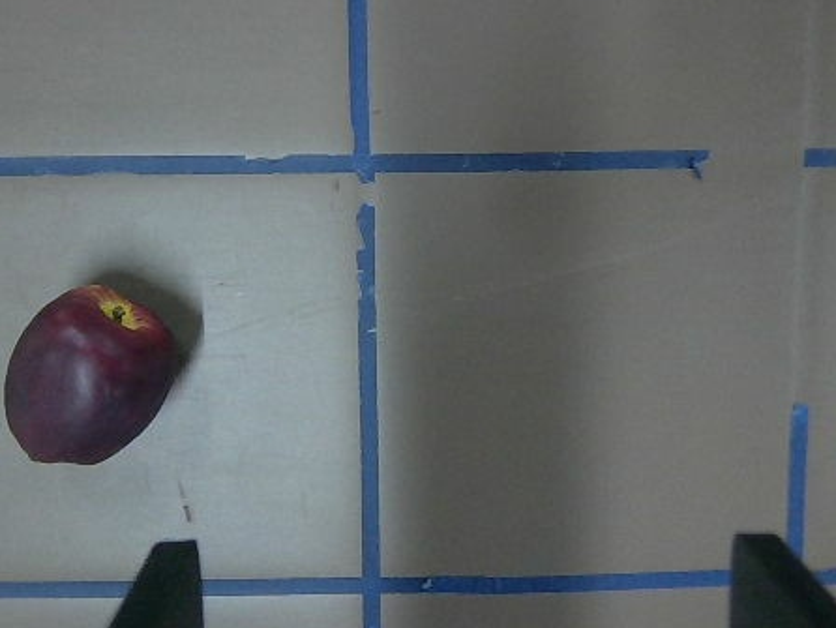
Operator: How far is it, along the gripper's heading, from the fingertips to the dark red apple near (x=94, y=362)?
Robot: That'd be 0.248 m.
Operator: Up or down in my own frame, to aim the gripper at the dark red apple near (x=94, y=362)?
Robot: Shift down.
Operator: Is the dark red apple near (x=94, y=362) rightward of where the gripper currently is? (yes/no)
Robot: no
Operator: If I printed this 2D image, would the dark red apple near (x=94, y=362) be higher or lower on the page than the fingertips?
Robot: In the 2D image, the dark red apple near (x=94, y=362) appears higher than the fingertips.
